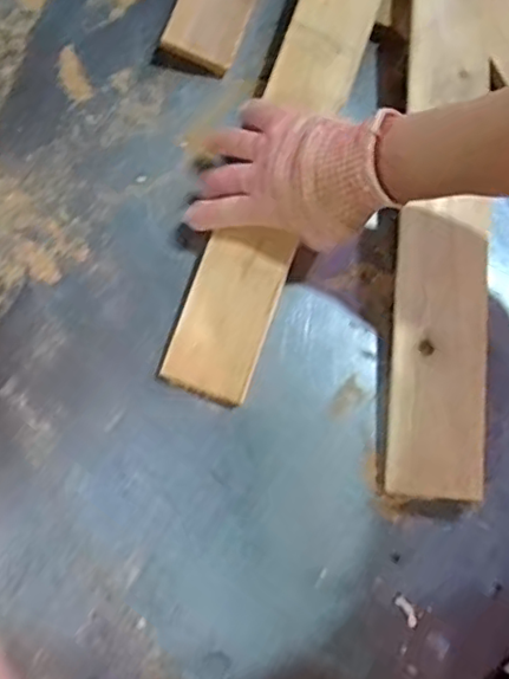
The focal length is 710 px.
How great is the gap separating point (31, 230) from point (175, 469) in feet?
0.80

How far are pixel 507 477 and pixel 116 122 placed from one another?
45.6cm

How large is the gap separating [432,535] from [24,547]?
308 millimetres

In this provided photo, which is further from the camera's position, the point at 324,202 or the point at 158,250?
the point at 158,250

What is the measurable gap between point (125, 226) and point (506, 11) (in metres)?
0.41

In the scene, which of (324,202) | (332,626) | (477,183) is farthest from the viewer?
(332,626)

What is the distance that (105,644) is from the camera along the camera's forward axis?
559mm

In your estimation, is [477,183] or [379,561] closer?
[477,183]

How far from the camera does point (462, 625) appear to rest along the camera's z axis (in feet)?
1.82

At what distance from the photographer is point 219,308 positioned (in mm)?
574

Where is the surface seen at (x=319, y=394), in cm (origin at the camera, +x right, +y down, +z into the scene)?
(5.2, 4.1, 59.3)

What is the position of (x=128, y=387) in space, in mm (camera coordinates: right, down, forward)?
(-104, 36, 595)

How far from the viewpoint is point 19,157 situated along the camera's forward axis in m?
0.64

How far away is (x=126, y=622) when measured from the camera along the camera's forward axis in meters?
0.56

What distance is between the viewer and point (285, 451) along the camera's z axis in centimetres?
58.9

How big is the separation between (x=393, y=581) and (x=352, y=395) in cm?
13.5

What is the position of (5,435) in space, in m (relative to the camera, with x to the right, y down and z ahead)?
(-0.202, 0.074, 0.590)

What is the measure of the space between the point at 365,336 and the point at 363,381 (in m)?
0.04

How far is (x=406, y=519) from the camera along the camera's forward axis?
57.2 centimetres

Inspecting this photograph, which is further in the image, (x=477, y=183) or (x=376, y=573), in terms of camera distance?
(x=376, y=573)

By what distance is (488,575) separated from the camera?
22.03 inches

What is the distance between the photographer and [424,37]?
592 millimetres

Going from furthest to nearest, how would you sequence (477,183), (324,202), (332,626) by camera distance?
(332,626) > (324,202) > (477,183)
